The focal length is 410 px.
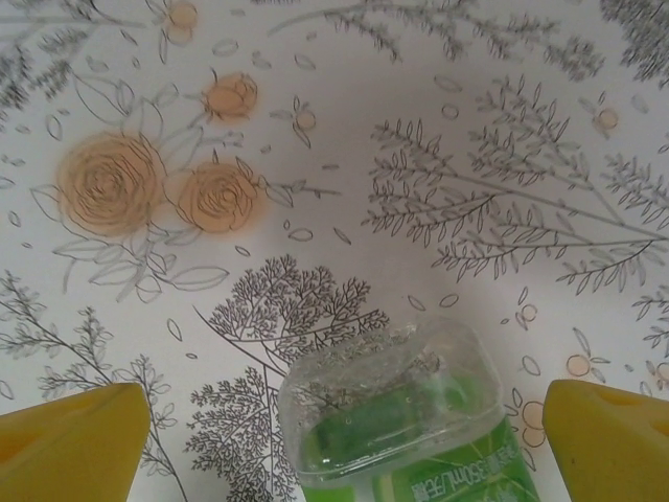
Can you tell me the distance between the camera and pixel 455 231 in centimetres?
15.3

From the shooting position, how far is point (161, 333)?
14.7 cm

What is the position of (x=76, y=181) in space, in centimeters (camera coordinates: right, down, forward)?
(-9.8, -2.6, 15.1)

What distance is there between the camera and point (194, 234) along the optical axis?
5.92 inches

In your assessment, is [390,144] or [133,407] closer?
[133,407]

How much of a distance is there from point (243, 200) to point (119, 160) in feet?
0.161

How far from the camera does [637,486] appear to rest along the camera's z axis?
6.6 centimetres

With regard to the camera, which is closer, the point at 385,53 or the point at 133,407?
the point at 133,407

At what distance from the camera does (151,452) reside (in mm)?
143

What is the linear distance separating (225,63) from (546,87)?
12.6 centimetres

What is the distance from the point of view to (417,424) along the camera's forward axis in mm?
93

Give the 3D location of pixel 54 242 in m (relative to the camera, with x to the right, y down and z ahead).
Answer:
(-0.105, -0.004, 0.149)

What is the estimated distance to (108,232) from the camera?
0.491 feet

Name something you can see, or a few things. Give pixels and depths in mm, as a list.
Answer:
- table (345, 136): 155 mm
- green-label bottle (402, 424): 95 mm

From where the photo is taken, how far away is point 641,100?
159 millimetres

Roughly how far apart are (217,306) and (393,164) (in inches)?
3.31

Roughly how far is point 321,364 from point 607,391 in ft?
0.294
